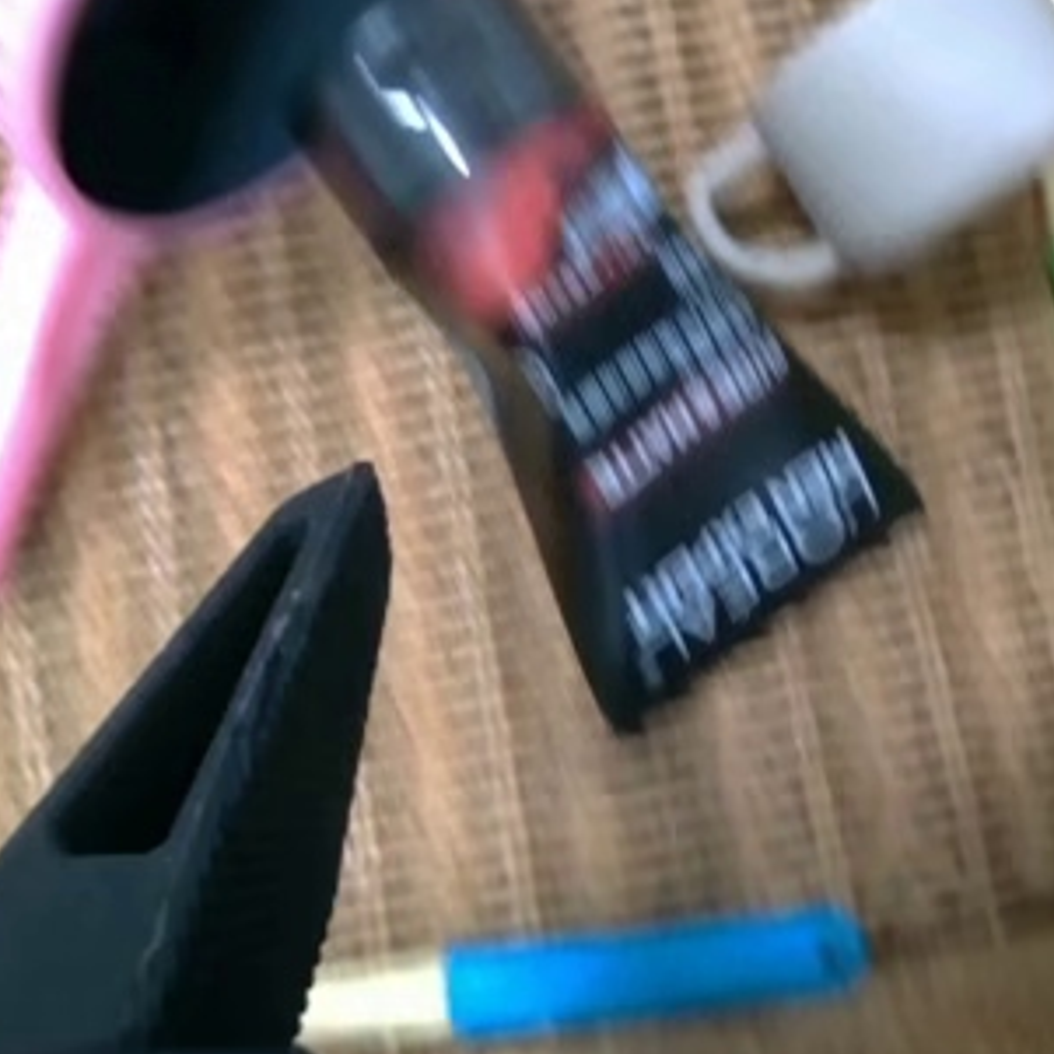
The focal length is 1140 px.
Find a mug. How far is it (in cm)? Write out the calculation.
Pixel: (929, 103)
Edges: (816, 34), (955, 228)
Size in pixels = √((955 - 816)² + (228 - 34)²) = 239 px
Actual size ≈ 4.1 cm
Distance from the camera = focal length × actual size / size in pixels = 1140 × 4.1 / 239 = 19.6 cm
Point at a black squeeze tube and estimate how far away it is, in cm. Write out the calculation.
Pixel: (712, 481)
Edges: (338, 60), (771, 615)
Size in pixels = √((771 - 338)² + (615 - 60)²) = 704 px
Actual size ≈ 12.1 cm
Distance from the camera = focal length × actual size / size in pixels = 1140 × 12.1 / 704 = 19.6 cm
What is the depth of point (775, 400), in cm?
19.8
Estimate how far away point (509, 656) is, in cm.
22.6
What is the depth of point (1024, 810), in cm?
23.5
